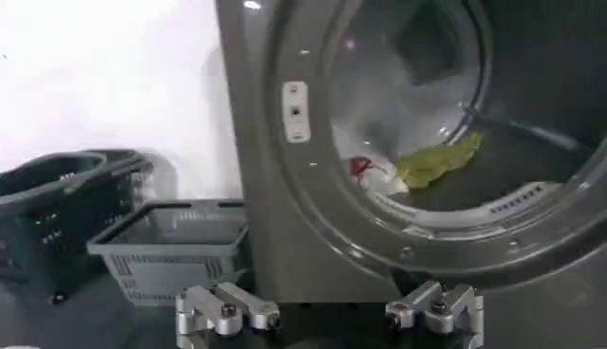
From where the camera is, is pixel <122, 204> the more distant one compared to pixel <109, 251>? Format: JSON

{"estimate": true}

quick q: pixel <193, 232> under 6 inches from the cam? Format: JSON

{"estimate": true}

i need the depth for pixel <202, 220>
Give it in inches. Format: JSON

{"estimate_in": 3.1}

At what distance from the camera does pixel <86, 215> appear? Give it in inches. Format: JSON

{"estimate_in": 2.9}

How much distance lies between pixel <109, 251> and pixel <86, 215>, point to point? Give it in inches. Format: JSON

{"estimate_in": 0.8}

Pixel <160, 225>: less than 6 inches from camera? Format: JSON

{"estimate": true}

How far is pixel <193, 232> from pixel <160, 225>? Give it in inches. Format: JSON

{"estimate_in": 0.3}

